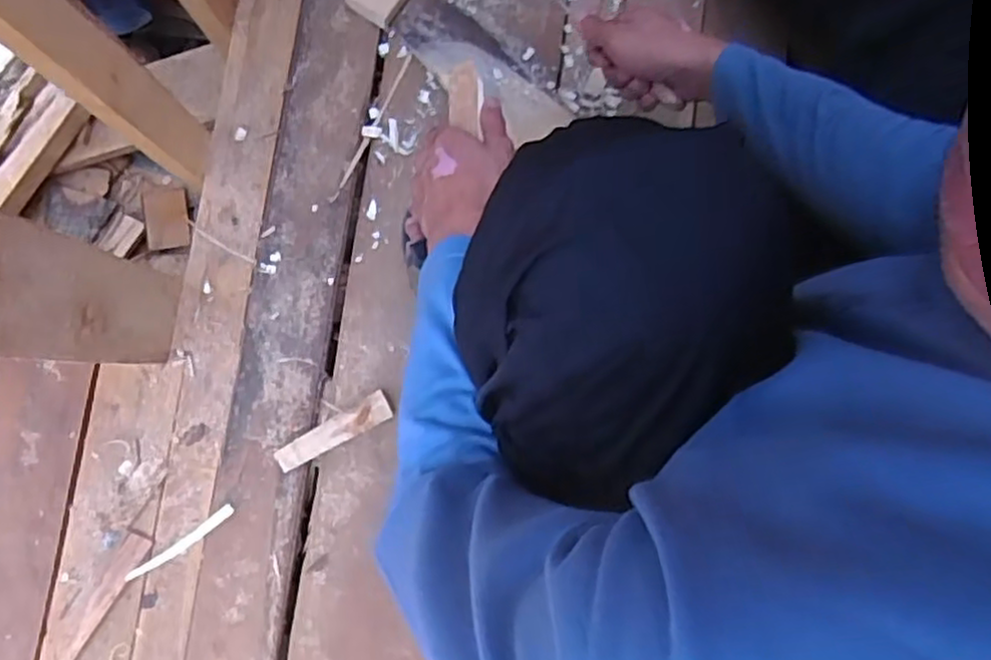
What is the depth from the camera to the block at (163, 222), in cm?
111.3
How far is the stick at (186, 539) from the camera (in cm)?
71.2
